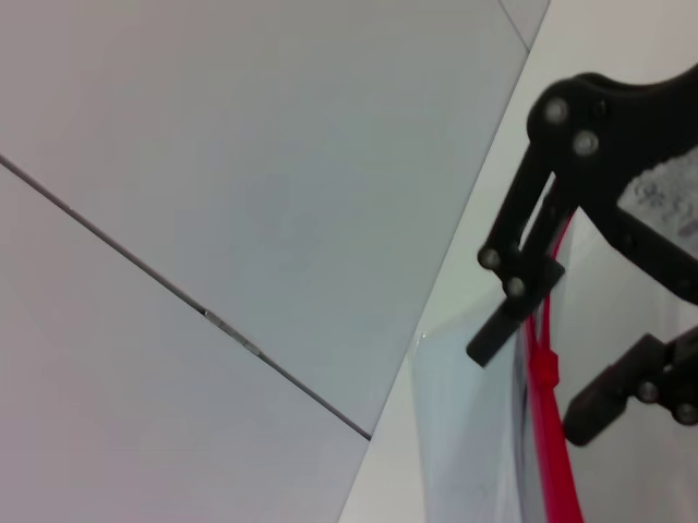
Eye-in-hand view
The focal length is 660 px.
[INFO] distance camera to the surface at column 332, row 183: 43.5 cm
[INFO] distance the surface at column 128, row 459 to the surface at column 100, row 337: 6.3 cm
[INFO] far object the surface at column 313, row 159 vs the surface at column 136, row 494: the surface at column 313, row 159
[INFO] the surface at column 128, row 459 camera range: 33.3 cm
[INFO] the surface at column 80, row 391 camera depth: 31.9 cm
